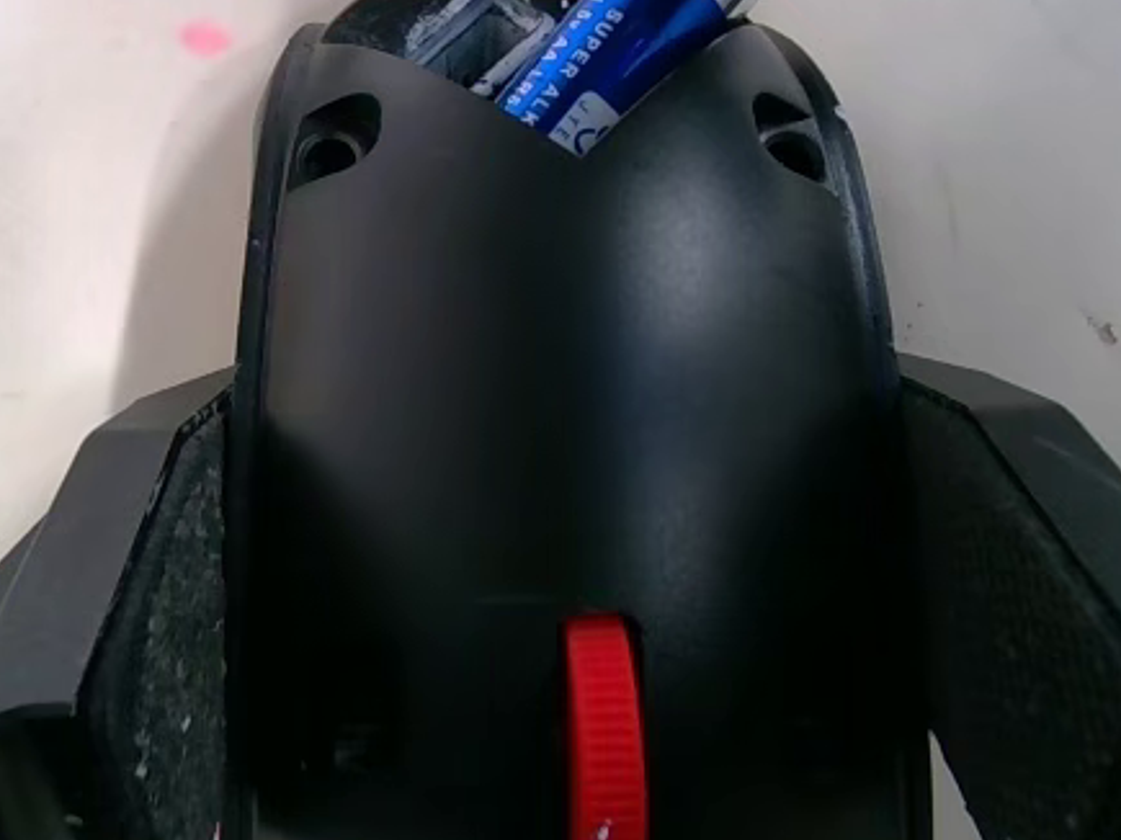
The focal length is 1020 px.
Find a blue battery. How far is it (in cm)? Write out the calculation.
Pixel: (645, 14)
Endpoints: (568, 16), (653, 87)
Size in the image = sqrt((653 - 568)^2 + (87 - 16)^2) = 111 px
Actual size ≈ 1.1 cm
Depth = focal length * actual size / size in the image = 1020 * 1.1 / 111 = 10.1 cm
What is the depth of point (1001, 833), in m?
0.070
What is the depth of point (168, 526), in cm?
6.9
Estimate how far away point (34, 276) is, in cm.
11.6
